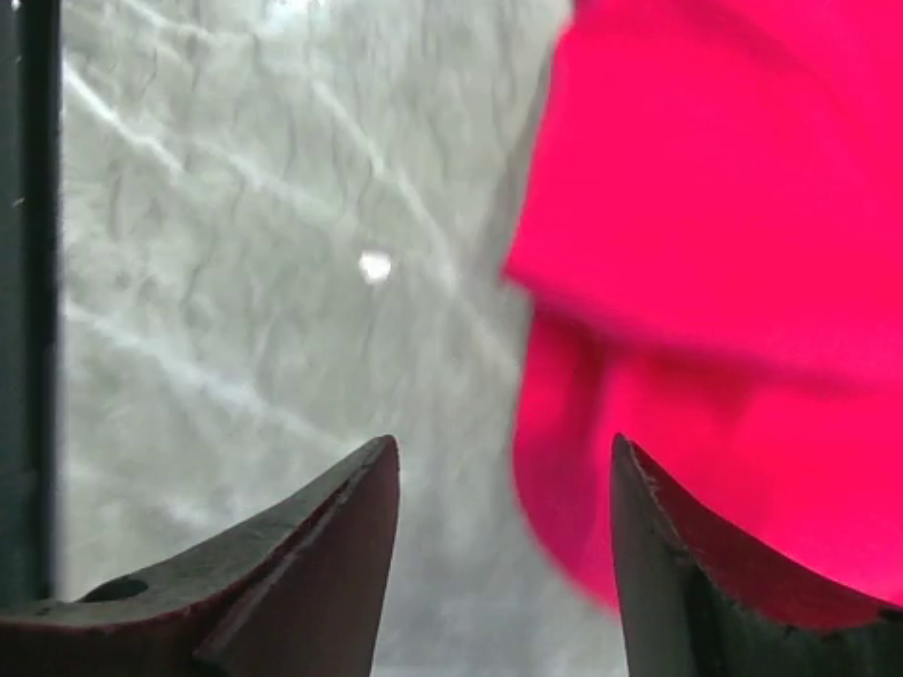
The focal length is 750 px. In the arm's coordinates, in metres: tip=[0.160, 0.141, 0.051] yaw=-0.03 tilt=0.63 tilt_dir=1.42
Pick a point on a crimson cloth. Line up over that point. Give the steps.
Crimson cloth: at (814, 254)
Spot straight below the gripper: (493, 393)
Gap right in the image: about 0.077 m
Gap up in the image: about 0.035 m
Image right, in the arm's axes = (cos(yaw), sin(yaw)) = (cos(-0.03), sin(-0.03)) = (1.000, -0.030)
Image up, in the arm's axes = (-sin(yaw), cos(yaw)) = (0.030, 1.000)
Move = gap right * image right + gap up * image up = 0.077 * (1.000, -0.030) + 0.035 * (0.030, 1.000) = (0.078, 0.033) m
New position = tip + move = (0.160, 0.141) + (0.078, 0.033) = (0.238, 0.174) m
Length of the move = sqrt(0.078^2 + 0.033^2) = 0.085 m
Lined up before the move (within 0.02 m)? 0.085 >= 0.02, so no
